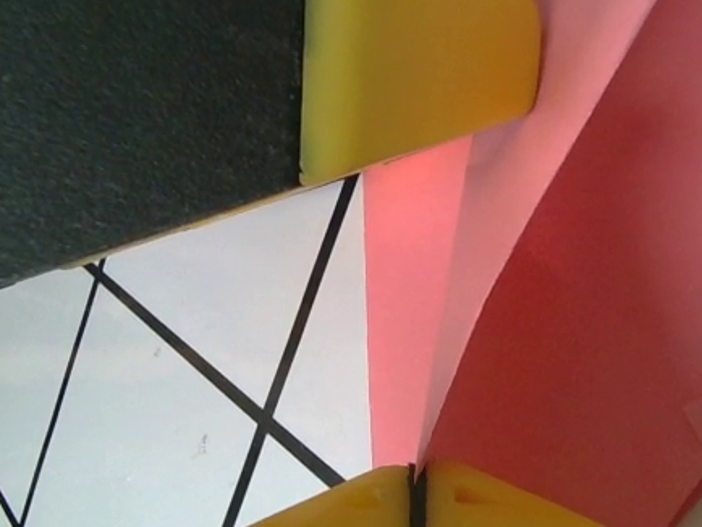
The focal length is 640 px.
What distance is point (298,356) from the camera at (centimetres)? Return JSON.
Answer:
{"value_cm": 15.1}
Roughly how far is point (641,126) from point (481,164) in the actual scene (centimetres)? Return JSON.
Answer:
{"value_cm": 3.0}
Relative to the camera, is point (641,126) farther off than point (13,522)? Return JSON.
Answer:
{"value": false}
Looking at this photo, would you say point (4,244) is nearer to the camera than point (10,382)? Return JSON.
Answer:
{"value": true}
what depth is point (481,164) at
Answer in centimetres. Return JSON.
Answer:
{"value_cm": 12.1}
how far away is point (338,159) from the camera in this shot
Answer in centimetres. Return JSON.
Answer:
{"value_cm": 6.3}
